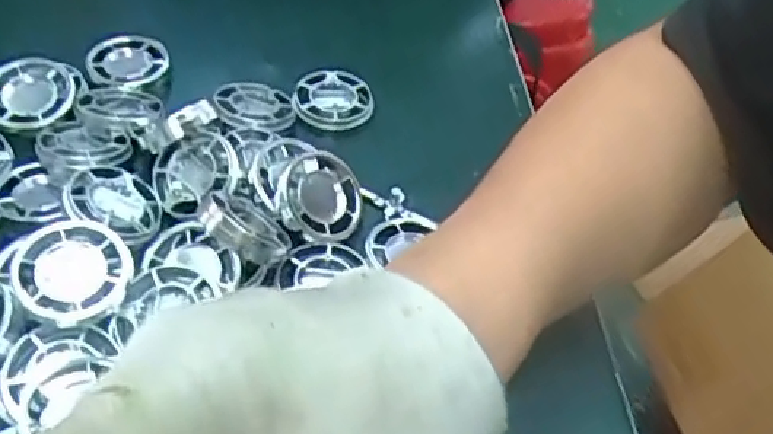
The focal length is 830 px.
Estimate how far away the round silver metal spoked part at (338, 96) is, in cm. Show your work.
Endpoints: (291, 100), (374, 100)
True size ≈ 4.2 cm
Apparent size = 374 - 291 = 83 px
Depth = focal length · true size / apparent size = 830 · 4.2 / 83 = 42.0 cm
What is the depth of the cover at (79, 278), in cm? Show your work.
Endpoints: (9, 270), (134, 270)
True size ≈ 4.4 cm
Apparent size = 134 - 9 = 125 px
Depth = focal length · true size / apparent size = 830 · 4.4 / 125 = 29.2 cm
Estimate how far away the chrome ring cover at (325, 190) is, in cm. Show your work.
Endpoints: (321, 150), (321, 241)
True size ≈ 3.9 cm
Apparent size = 241 - 150 = 91 px
Depth = focal length · true size / apparent size = 830 · 3.9 / 91 = 35.6 cm
